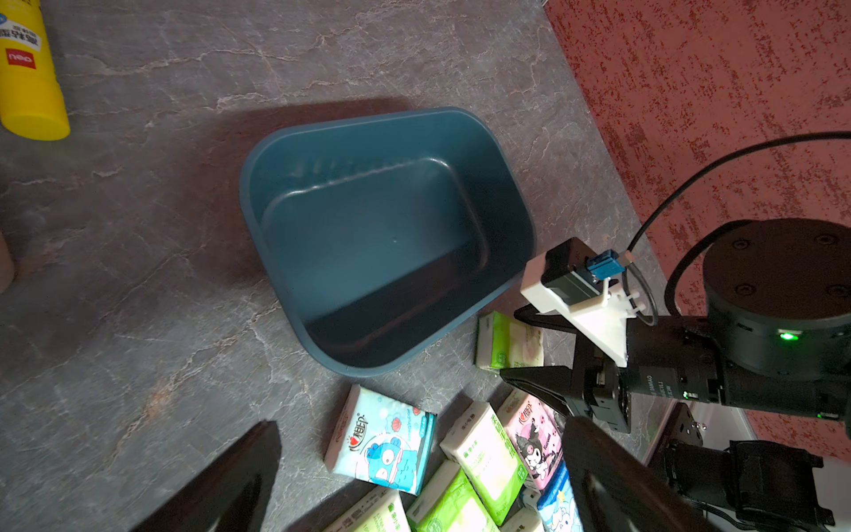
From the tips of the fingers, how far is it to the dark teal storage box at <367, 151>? 23.0 centimeters
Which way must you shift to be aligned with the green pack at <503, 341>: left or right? Right
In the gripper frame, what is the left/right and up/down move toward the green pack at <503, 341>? 8.2 centimeters to the right / 11.1 centimeters down
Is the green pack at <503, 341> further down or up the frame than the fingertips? Up
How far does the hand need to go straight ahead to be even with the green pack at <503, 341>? 17.1 centimeters
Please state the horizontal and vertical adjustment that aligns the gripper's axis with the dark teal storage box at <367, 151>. 4.8 centimeters to the left / 5.1 centimeters up
